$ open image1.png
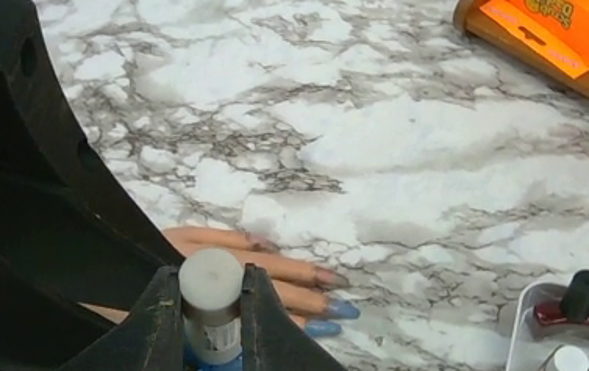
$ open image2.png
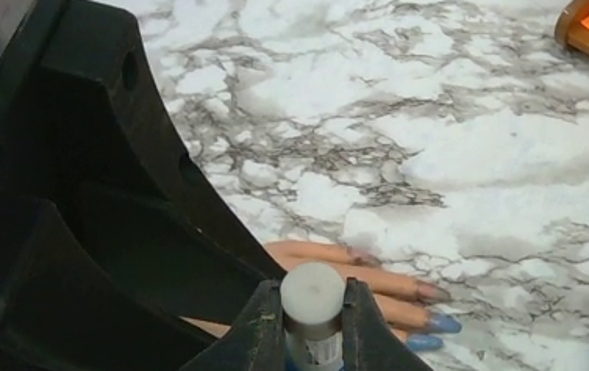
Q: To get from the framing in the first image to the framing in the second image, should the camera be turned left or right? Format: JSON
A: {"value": "left"}
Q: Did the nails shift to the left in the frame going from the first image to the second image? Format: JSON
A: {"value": "no"}
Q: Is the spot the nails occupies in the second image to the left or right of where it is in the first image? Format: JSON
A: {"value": "right"}
